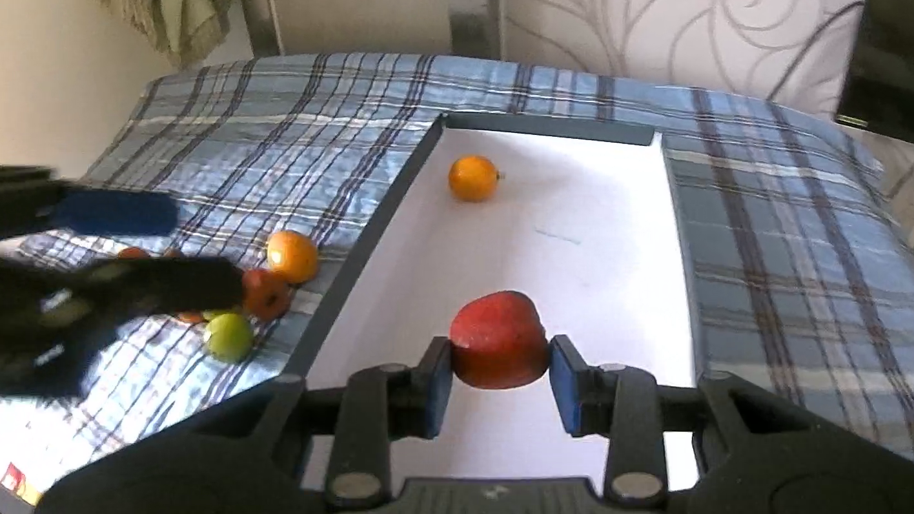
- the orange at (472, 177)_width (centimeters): 3.5
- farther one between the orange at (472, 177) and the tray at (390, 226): orange
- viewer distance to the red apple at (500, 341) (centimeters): 13.8
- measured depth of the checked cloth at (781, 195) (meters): 0.348
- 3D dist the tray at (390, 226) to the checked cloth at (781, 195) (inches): 12.1
